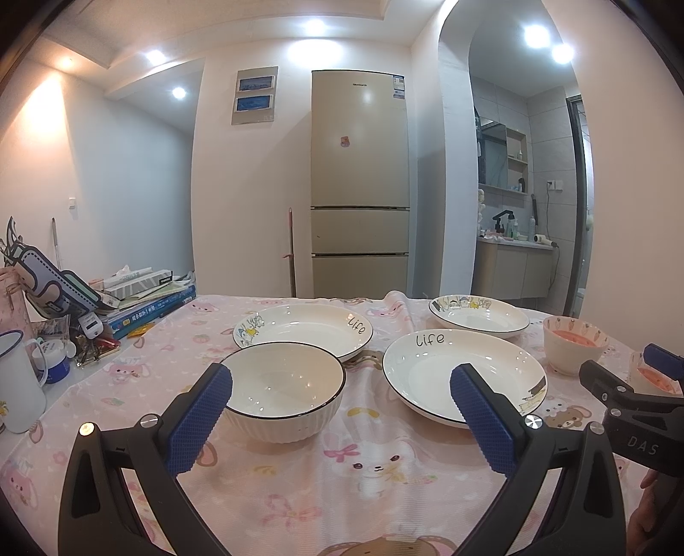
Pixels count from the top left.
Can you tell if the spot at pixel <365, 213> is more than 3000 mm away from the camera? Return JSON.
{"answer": false}
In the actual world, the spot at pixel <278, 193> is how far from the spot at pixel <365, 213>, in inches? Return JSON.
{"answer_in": 28.7}
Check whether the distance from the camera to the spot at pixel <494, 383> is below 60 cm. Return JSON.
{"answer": true}
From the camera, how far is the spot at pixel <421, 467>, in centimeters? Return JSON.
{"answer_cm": 17.0}
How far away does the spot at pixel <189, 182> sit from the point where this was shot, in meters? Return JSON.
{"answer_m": 3.402}
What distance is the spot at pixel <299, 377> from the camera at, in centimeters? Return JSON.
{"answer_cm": 24.4}
